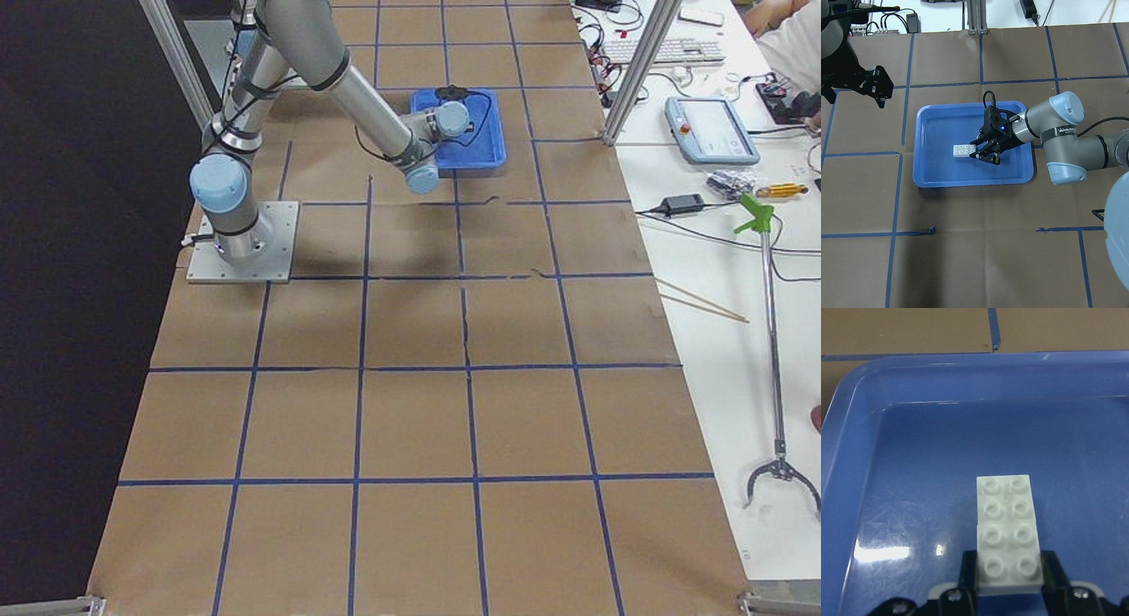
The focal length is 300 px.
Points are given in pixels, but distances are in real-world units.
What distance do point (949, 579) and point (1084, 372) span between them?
0.186 meters

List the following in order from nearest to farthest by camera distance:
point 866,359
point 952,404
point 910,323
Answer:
point 952,404
point 866,359
point 910,323

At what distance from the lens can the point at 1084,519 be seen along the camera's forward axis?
184 mm

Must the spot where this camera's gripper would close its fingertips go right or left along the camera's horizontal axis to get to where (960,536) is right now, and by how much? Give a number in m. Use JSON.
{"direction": "left", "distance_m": 0.027}

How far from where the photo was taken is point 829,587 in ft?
0.510

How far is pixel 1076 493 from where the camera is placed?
0.195 meters

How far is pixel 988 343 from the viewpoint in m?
0.306

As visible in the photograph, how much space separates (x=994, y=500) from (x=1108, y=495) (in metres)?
0.080

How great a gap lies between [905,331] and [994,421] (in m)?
0.165

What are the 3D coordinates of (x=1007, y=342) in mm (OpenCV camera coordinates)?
(34, -124, 308)

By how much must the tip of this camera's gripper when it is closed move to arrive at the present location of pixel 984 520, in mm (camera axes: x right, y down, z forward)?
(-13, -25, 5)

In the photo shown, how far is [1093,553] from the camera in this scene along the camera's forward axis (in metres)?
0.171

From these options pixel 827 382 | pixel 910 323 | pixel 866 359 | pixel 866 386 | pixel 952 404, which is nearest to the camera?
pixel 866 386

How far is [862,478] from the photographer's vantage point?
20.3cm

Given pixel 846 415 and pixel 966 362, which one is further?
pixel 966 362

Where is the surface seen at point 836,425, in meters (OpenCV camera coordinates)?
(-0.087, -0.023, 0.190)

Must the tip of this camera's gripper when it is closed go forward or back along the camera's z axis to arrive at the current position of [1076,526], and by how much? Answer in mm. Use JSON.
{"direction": "forward", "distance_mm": 21}

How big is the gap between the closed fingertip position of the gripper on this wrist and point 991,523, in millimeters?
26

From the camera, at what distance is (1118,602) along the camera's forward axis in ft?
0.506

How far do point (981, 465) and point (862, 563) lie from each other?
0.096m

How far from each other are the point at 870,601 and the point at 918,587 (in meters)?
0.026

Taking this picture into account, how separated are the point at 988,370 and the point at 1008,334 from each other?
4.19 inches

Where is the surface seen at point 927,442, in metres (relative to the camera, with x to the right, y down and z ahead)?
(-0.036, -0.015, 0.225)

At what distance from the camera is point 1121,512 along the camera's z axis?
0.186 metres

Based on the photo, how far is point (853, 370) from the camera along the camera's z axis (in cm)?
22.7

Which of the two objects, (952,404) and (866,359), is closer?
(952,404)

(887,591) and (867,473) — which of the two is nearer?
(887,591)
